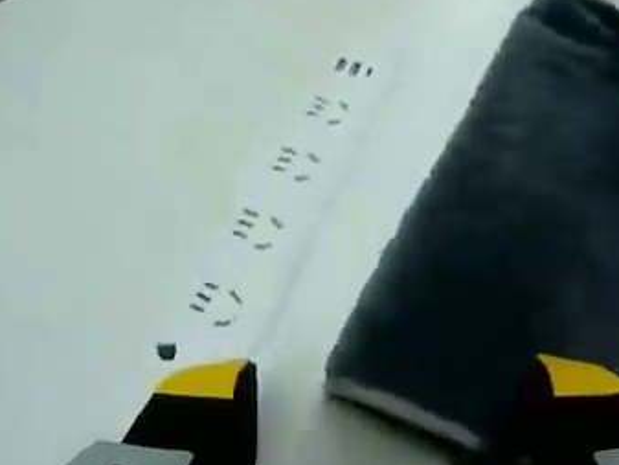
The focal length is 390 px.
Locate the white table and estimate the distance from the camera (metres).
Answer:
(87, 195), 0.216 metres

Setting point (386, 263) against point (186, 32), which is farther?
point (186, 32)

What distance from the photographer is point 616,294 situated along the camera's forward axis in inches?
5.48

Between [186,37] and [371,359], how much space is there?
271mm

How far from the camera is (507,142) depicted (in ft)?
0.599

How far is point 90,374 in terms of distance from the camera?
0.169 meters

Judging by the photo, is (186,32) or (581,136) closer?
(581,136)

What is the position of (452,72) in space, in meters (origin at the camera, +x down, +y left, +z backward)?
(-0.110, -0.096, -0.239)

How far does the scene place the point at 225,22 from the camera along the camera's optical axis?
279mm

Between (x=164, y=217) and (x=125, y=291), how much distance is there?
45 mm

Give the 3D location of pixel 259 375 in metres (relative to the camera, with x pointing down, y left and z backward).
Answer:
(0.064, 0.024, -0.167)

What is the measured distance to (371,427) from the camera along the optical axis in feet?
0.500

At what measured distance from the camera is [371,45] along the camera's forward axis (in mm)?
255

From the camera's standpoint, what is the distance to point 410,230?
6.52 inches

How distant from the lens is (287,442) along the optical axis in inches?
6.01

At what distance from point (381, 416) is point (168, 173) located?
0.560 feet

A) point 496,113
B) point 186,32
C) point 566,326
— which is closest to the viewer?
point 566,326

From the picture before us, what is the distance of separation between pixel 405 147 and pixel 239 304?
12.4 centimetres

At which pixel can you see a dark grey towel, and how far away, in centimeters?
[564, 232], 15.6 centimeters
